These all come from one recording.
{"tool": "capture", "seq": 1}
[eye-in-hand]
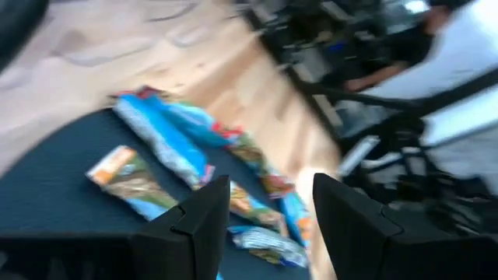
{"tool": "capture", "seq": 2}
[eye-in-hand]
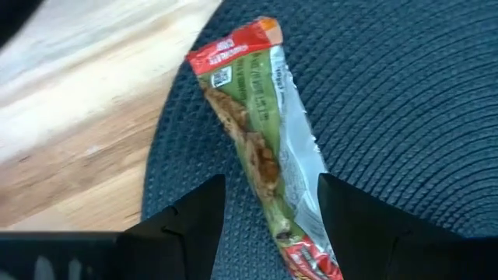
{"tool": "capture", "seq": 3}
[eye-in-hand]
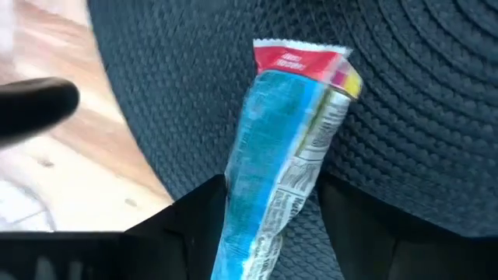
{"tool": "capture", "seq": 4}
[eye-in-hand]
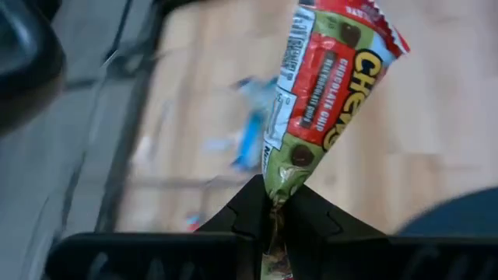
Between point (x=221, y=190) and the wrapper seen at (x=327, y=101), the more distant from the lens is point (x=221, y=190).
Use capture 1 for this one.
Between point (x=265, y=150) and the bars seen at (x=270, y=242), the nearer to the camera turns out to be the bars seen at (x=270, y=242).
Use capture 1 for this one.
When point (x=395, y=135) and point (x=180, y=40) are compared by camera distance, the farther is point (x=395, y=135).
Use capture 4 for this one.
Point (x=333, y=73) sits 6.3 cm from the camera.
